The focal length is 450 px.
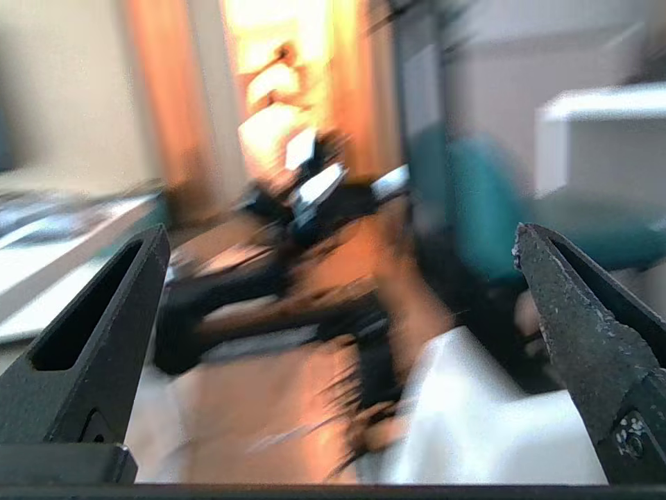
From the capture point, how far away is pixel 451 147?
0.890 m

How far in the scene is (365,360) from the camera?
664 millimetres

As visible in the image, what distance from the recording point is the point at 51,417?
0.203ft

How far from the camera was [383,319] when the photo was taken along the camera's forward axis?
67.1 cm

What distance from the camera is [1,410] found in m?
0.062

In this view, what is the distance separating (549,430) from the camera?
0.274 m

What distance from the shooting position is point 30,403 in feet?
0.207

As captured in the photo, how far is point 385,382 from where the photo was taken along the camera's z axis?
660 millimetres

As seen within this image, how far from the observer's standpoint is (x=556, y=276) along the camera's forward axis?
0.101m
